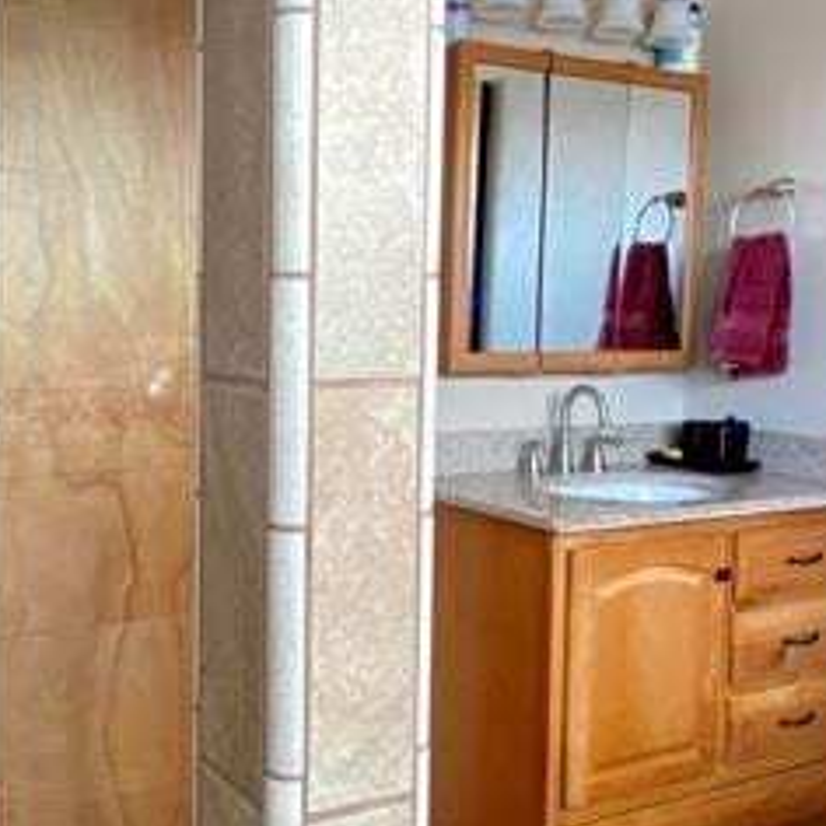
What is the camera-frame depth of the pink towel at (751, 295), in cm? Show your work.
Opposite edges: (758, 232), (750, 378)
Actual span across the line of sight ~ 34.1 cm
Apparent span = sqrt((758 - 750)**2 + (378 - 232)**2) = 146 px
Focal length ~ 1110 px
Distance = focal length * actual span / apparent span = 1110 * 34.1 / 146 = 259.3 cm
